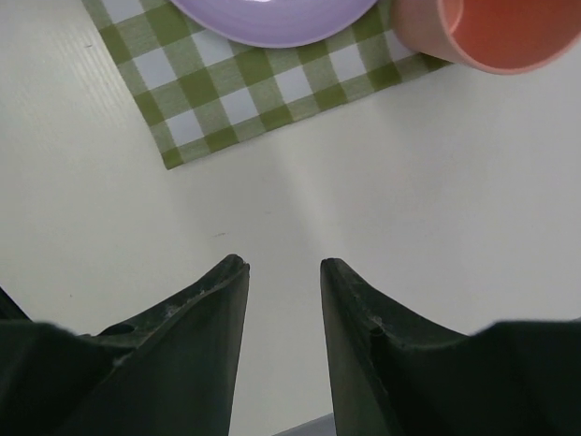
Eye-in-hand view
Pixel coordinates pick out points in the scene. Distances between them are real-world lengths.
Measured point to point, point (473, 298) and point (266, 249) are 25.8 cm apart.
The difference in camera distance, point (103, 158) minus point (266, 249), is -5.9 cm.
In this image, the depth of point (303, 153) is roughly 32.9 cm.
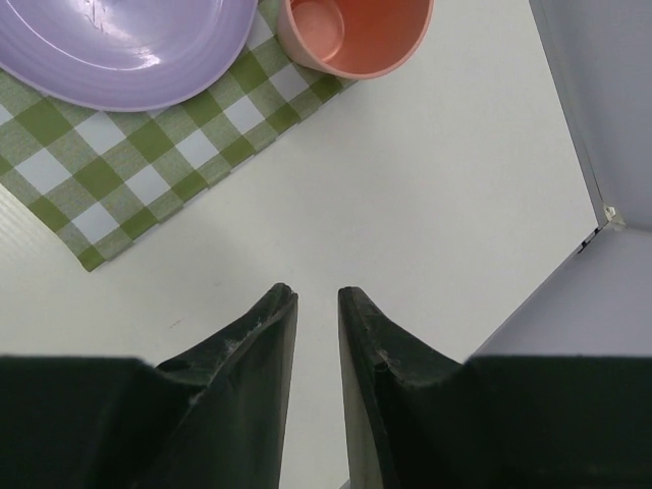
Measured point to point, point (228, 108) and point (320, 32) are 10.2 cm apart.
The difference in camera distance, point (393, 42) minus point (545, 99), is -20.3 cm.
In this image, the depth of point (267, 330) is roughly 9.4 cm.
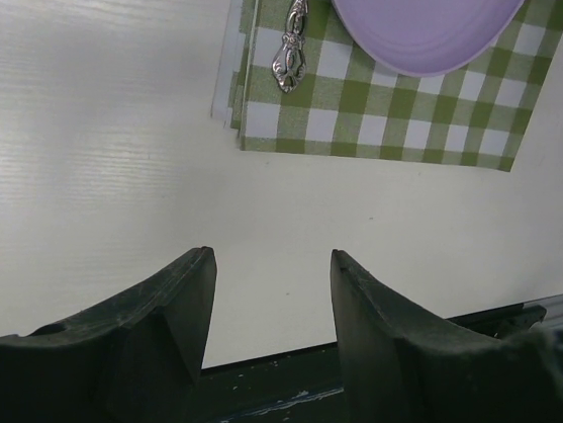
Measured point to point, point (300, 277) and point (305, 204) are 7.3 cm apart.
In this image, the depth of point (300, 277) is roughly 36.3 cm.
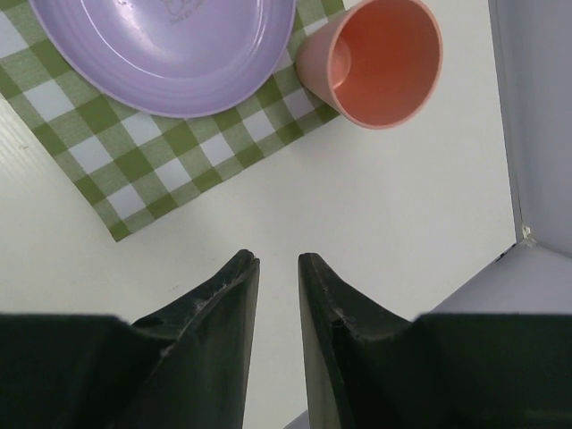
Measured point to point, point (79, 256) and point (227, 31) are 24.3 cm apart.
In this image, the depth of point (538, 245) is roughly 63.6 cm.
